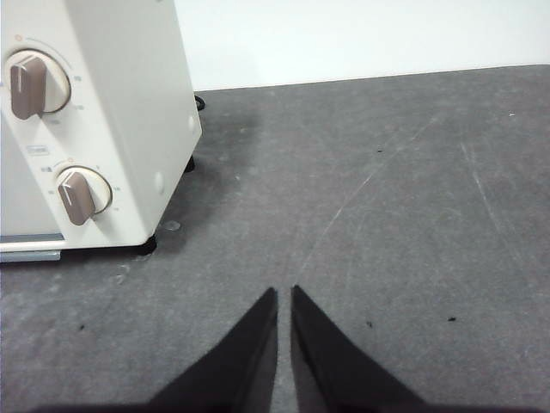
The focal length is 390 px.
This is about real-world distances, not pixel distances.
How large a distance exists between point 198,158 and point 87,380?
11.60 inches

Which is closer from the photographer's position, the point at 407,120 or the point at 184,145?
the point at 184,145

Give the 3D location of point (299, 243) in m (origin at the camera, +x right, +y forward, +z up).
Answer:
(0.015, 0.329, -0.033)

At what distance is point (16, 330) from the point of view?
270mm

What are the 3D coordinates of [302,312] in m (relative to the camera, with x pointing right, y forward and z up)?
(0.005, 0.100, -0.028)

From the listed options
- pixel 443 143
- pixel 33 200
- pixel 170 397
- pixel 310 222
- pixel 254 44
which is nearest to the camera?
pixel 170 397

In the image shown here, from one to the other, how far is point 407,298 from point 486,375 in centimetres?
6.6

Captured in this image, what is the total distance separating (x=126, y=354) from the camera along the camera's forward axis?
249 mm

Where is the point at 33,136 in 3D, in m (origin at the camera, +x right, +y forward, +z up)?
(-0.156, 0.244, 0.043)

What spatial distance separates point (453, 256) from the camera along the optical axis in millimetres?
302

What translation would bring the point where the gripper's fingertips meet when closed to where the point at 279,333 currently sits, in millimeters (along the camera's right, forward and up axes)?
(-2, 131, -54)

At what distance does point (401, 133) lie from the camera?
49.8cm

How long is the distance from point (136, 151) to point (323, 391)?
244mm

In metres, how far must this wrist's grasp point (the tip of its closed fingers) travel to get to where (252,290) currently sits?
0.169

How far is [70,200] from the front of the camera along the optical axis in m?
0.249

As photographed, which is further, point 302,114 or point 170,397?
point 302,114

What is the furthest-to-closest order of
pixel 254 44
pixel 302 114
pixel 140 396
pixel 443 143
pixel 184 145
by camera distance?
pixel 254 44 > pixel 302 114 > pixel 443 143 > pixel 184 145 > pixel 140 396

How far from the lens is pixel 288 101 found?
2.065 feet

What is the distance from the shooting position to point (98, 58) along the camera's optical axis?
0.232 meters

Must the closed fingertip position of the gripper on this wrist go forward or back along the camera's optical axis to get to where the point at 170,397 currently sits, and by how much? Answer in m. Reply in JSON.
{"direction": "back", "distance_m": 0.056}

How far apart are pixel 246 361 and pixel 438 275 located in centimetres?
24.3

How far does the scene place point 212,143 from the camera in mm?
514

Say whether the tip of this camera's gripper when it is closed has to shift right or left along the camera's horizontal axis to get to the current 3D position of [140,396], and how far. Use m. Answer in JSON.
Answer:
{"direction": "left", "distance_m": 0.082}

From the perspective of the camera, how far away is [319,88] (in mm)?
675

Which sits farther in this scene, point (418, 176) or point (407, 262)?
point (418, 176)

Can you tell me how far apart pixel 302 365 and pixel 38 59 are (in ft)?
0.719
